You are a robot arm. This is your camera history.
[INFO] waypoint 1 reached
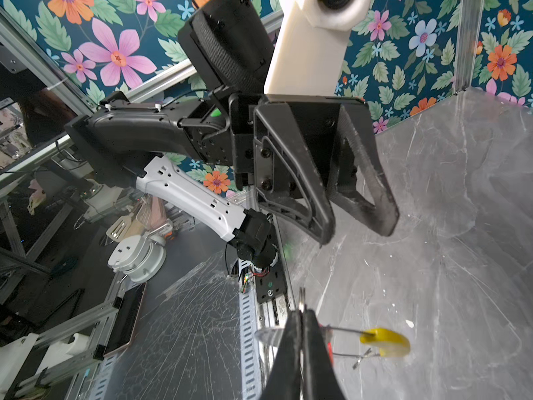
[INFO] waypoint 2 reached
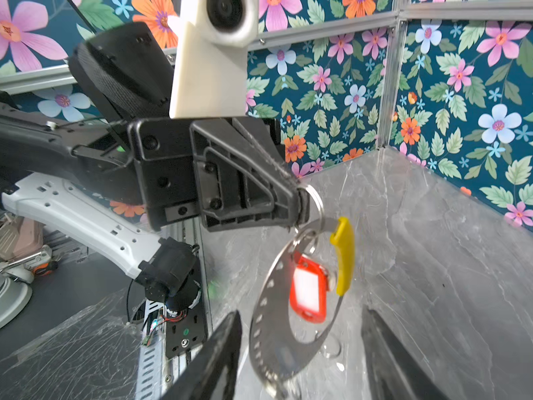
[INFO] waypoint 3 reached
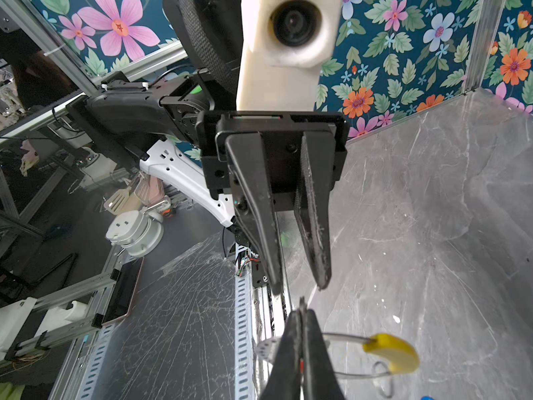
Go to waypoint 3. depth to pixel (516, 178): 16 inches
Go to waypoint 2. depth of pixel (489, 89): 18 inches
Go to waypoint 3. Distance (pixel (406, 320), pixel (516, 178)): 15 inches
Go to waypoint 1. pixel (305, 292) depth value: 19 inches
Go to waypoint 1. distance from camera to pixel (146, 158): 17 inches
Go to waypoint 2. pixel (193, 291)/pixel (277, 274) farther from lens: pixel (193, 291)
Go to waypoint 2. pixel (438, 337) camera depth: 14 inches
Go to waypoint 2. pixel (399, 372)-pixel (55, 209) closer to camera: pixel (399, 372)
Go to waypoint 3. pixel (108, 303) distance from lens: 27 inches
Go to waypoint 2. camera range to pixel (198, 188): 6 inches
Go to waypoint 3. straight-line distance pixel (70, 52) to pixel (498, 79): 44 inches
